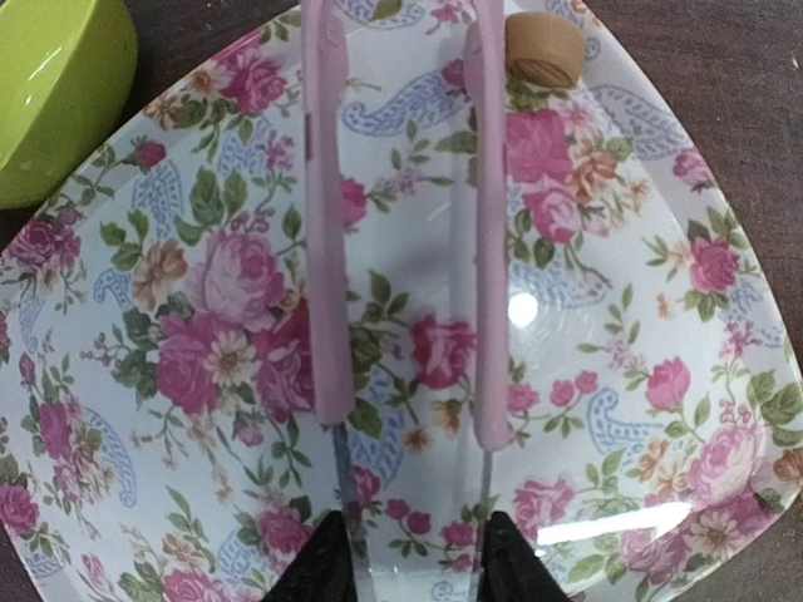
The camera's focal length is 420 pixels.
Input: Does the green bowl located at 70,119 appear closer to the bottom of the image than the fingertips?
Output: No.
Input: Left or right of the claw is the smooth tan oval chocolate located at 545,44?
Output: Right.
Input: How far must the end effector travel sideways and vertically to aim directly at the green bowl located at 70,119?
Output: Left by 11.1 cm, up by 10.4 cm.
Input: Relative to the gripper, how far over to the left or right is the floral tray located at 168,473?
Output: Left by 8.2 cm.
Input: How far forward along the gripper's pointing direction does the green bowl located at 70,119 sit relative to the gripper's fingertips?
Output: About 4.8 cm.
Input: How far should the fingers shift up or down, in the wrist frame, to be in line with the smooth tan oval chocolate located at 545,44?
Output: Up by 11.3 cm.
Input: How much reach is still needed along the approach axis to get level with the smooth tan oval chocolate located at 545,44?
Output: About 5.2 cm.
